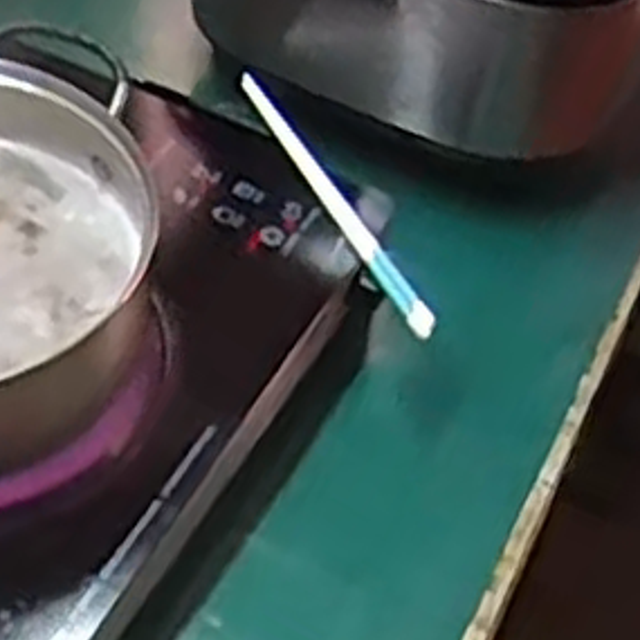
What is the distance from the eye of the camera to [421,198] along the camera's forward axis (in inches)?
37.61

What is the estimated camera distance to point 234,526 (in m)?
0.734

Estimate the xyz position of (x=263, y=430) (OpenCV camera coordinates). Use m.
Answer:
(-0.033, 0.064, 0.771)

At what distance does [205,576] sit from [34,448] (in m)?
0.119

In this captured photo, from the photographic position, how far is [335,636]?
0.737 meters

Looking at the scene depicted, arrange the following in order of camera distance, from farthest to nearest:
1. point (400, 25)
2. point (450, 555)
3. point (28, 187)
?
point (400, 25)
point (450, 555)
point (28, 187)

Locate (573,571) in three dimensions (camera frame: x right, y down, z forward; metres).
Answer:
(0.321, 0.318, 1.687)

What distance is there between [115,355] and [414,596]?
0.782 feet

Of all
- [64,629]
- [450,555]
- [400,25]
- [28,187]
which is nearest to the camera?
[64,629]

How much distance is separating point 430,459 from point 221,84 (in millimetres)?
335

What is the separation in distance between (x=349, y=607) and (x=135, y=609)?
136mm

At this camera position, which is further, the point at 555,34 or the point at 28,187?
the point at 555,34

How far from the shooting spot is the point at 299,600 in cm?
73.8

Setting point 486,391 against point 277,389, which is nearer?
point 277,389

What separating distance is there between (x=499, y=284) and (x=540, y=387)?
0.074m

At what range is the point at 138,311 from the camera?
0.666 m

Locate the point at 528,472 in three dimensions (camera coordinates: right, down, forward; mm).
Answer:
(135, 99, 858)

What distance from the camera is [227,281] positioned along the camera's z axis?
3.731 feet

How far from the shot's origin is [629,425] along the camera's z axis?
175.7 cm

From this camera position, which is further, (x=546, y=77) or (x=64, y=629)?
(x=546, y=77)

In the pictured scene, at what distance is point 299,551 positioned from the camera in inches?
29.62

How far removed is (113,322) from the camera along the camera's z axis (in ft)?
2.170

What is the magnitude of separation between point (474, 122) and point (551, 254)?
10.7cm
